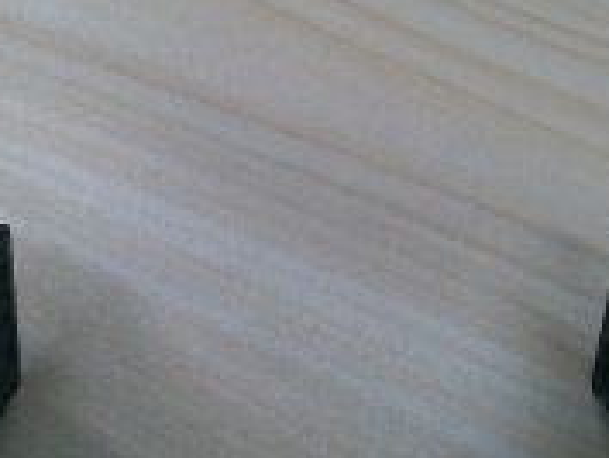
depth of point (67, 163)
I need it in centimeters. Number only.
11.8
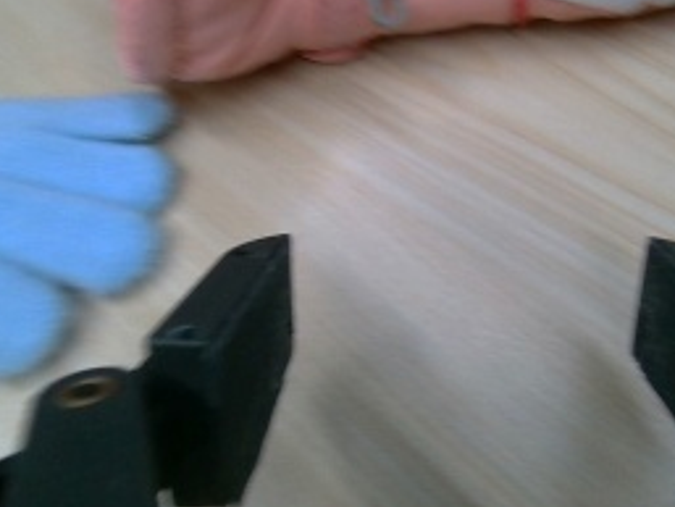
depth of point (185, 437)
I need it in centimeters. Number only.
6.9
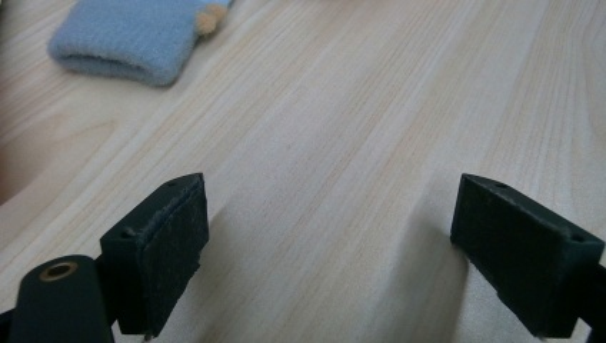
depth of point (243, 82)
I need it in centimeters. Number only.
13.6
